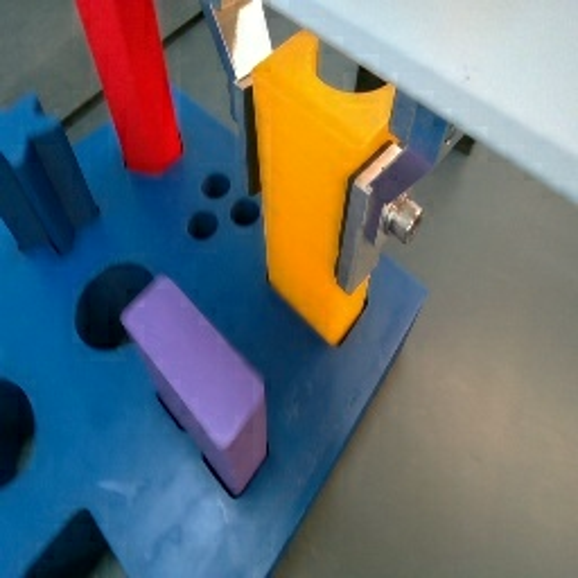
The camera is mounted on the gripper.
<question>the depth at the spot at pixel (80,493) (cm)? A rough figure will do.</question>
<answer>15</answer>
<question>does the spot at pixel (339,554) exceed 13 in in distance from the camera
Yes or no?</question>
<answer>No.</answer>
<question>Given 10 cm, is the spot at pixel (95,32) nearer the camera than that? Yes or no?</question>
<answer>No.</answer>
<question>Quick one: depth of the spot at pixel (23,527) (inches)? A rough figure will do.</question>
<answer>5</answer>
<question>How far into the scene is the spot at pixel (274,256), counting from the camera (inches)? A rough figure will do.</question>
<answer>7</answer>
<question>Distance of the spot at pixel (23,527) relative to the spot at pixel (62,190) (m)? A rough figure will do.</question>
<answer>0.13</answer>
